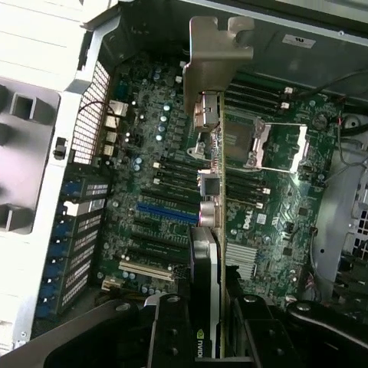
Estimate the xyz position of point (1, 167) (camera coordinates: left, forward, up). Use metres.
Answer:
(0.258, 0.429, 0.023)

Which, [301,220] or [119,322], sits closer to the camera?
[119,322]

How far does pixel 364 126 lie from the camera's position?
0.421 meters

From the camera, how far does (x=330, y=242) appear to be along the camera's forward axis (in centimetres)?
42.4

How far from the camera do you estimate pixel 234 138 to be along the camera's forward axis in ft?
1.339

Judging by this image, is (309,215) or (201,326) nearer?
(201,326)

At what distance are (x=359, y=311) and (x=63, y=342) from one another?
14.20 inches

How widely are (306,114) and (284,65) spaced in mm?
81

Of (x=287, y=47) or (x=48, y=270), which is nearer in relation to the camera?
(x=48, y=270)

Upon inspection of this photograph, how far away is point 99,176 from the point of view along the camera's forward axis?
1.185 feet

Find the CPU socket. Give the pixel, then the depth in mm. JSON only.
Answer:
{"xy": [237, 142], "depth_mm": 408}

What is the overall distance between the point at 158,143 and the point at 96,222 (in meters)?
0.132

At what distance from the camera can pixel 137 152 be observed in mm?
411

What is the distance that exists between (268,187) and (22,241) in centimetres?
35.6

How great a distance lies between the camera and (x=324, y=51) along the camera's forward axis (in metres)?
0.307

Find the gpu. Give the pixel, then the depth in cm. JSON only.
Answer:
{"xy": [208, 253], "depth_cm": 13.4}

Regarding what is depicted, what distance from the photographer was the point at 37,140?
1.404ft

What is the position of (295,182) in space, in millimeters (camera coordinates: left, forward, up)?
(-153, 410, 2)

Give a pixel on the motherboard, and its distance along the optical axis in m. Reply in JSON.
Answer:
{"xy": [166, 176], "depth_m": 0.406}

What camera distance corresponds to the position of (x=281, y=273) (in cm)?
41.1
